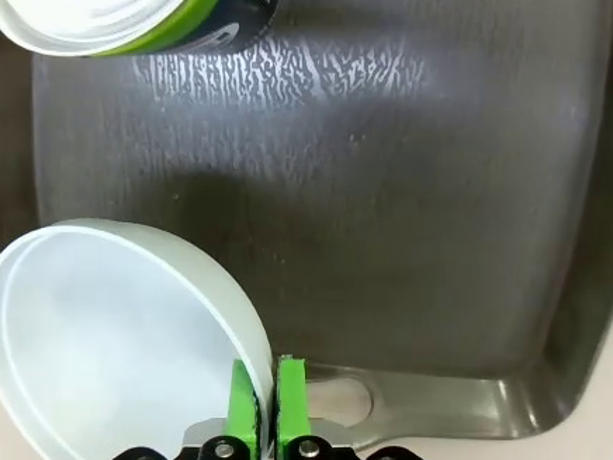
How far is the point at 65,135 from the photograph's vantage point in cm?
20.7

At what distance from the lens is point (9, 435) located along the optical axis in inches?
10.96

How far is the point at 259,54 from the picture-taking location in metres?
0.193

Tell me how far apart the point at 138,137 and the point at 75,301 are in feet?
0.266

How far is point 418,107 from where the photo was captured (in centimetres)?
19.8

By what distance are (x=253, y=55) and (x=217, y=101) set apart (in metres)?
0.024

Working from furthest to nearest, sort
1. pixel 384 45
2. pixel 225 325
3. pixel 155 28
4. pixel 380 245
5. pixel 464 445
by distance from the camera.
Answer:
pixel 464 445 → pixel 380 245 → pixel 384 45 → pixel 225 325 → pixel 155 28

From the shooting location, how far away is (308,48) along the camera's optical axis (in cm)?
19.2

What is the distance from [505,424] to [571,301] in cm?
6.7

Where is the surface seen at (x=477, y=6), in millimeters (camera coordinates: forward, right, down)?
(182, 69, -89)

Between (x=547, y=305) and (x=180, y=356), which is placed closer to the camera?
(x=180, y=356)

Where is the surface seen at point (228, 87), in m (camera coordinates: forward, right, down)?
(0.198, -0.031, -0.057)

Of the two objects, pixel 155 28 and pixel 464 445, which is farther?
pixel 464 445

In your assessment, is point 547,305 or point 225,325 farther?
point 547,305

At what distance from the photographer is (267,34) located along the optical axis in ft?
0.625

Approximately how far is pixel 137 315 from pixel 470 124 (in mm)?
147

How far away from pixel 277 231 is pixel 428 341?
0.088 m

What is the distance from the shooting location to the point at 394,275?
0.730 ft

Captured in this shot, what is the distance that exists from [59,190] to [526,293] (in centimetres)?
22.2

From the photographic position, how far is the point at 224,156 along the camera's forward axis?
0.682 feet

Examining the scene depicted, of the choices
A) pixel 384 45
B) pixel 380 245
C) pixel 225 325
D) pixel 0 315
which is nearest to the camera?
pixel 225 325

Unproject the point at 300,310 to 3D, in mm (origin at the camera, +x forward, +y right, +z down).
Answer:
(231, -3, 36)

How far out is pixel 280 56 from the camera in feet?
0.634
